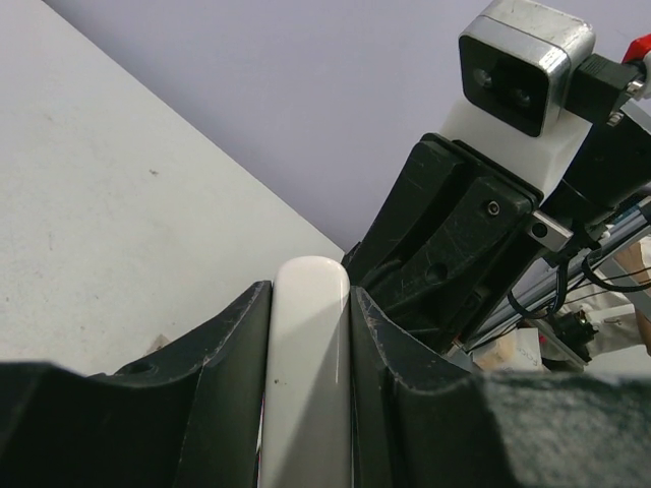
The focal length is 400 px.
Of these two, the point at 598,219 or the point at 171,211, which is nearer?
the point at 598,219

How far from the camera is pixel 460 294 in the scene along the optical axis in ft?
0.595

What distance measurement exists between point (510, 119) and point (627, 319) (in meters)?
1.401

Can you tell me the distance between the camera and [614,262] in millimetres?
690

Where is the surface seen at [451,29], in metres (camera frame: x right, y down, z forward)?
(0.193, -0.331, 0.599)

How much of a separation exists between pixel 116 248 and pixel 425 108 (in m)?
0.509

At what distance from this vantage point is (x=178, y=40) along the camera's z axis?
69.5 centimetres

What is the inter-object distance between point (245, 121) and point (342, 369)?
2.243 ft

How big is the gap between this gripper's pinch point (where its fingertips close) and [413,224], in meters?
0.058

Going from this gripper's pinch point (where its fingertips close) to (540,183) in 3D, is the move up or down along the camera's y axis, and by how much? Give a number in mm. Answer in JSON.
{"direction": "up", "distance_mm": 44}

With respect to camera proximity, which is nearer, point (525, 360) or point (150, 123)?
point (150, 123)

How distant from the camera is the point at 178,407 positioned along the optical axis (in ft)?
0.194

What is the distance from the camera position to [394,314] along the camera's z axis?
0.569 feet

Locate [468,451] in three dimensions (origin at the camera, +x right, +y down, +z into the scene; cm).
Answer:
(1.3, 1.9, 3.7)

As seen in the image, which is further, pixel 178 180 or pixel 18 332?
pixel 178 180

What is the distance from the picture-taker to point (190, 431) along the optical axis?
0.064 metres

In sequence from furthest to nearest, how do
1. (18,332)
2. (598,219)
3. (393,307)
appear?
(18,332)
(598,219)
(393,307)

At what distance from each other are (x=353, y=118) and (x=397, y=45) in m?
0.132

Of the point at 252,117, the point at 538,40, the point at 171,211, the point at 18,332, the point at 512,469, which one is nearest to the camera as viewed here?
the point at 512,469

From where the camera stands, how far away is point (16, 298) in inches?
13.78

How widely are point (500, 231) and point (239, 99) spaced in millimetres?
659

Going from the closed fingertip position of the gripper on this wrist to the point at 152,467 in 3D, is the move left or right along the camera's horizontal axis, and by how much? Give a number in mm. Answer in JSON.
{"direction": "left", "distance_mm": 20}

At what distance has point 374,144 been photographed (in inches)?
27.68

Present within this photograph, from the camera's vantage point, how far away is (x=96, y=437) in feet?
0.145

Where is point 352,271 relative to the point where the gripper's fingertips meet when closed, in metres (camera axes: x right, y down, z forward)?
(0.018, -0.007, 0.032)

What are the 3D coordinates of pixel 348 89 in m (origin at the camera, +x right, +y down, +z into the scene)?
(0.042, -0.267, 0.671)

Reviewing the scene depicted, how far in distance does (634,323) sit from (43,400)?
1.562 metres
